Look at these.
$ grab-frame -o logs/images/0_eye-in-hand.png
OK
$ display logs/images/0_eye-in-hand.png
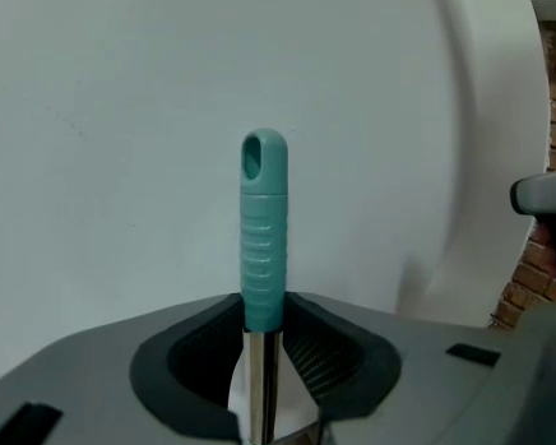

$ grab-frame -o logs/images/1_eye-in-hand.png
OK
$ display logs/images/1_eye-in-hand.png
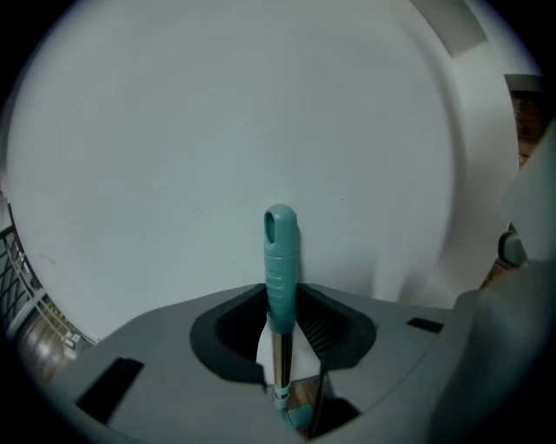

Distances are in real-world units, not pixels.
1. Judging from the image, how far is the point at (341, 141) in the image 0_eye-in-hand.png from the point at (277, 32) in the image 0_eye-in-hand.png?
Approx. 6.7 centimetres.
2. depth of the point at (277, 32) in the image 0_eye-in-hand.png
Approx. 6.6 centimetres.
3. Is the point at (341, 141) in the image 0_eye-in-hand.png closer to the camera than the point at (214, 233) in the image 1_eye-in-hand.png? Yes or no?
No.
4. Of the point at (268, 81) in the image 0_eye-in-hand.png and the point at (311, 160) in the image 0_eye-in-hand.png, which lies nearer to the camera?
The point at (268, 81) in the image 0_eye-in-hand.png.
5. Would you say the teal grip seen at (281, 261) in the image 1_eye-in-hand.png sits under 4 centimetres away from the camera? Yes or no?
No.
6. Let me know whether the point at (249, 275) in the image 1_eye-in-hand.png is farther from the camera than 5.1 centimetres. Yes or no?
Yes.
